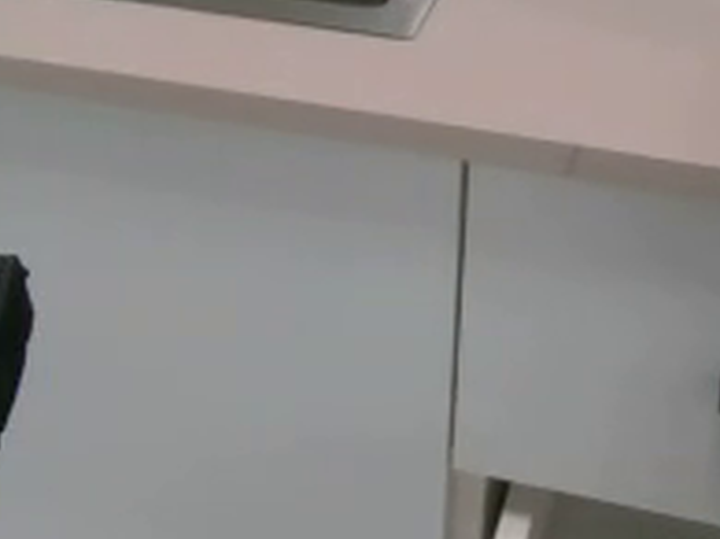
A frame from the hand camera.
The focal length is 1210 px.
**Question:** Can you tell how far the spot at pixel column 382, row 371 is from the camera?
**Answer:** 25.7 inches.

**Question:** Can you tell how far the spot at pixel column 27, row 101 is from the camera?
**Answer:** 24.0 inches.

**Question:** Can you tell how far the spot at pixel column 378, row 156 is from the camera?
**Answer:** 22.4 inches.

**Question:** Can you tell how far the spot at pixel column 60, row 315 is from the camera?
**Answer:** 27.5 inches.

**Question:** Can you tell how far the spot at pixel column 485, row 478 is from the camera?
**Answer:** 27.5 inches.

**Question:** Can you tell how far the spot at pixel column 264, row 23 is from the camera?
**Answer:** 23.9 inches.

